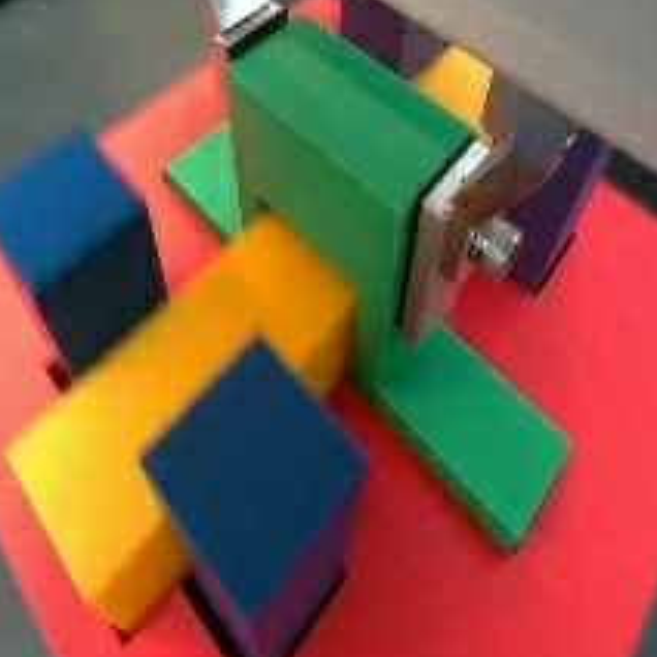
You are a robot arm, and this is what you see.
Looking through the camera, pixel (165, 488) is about 8.3 centimeters away.
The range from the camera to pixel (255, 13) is 13.4 centimeters.
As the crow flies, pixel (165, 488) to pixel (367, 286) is 6.4 centimeters.
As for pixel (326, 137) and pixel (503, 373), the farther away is pixel (503, 373).
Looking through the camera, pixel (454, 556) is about 13.5 centimeters away.
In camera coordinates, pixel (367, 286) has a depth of 12.5 centimeters.
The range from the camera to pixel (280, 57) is 13.0 centimeters.
